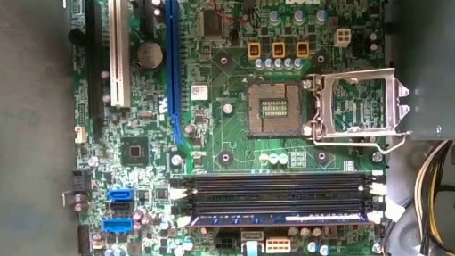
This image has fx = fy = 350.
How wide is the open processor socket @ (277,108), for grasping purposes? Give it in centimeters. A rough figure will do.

4 cm

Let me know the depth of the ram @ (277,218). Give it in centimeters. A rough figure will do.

26 cm

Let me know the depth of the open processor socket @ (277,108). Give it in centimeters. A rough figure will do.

27 cm

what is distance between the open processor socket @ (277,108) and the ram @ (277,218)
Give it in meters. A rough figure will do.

0.08 m

